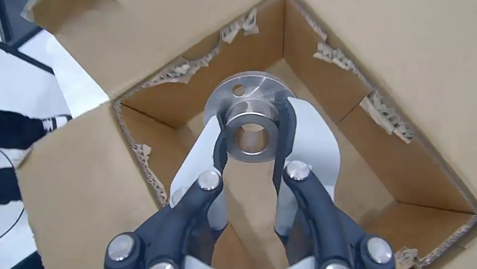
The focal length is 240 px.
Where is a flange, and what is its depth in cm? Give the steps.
Position in the image: (241, 90)
Edges: (231, 156), (259, 72)
Span in the image = √((259 − 231)² + (156 − 72)²) = 89 px
Physical span ≈ 4.7 cm
Depth = focal length × physical span ÷ span in the image = 240 × 4.7 ÷ 89 = 12.7 cm
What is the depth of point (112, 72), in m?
0.253
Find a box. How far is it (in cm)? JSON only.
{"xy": [396, 7], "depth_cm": 24.1}
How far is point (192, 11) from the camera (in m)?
0.261
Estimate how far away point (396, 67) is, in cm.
23.5
